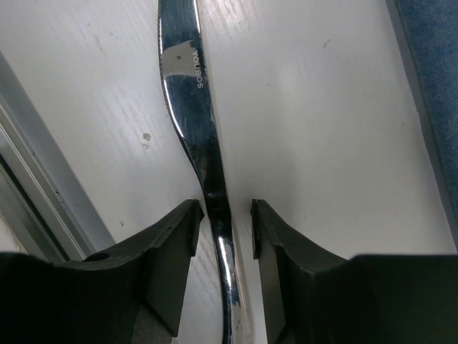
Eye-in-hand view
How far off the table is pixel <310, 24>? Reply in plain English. Its height is 0.0 inches.
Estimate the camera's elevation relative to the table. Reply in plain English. The camera is at 5.5 inches.
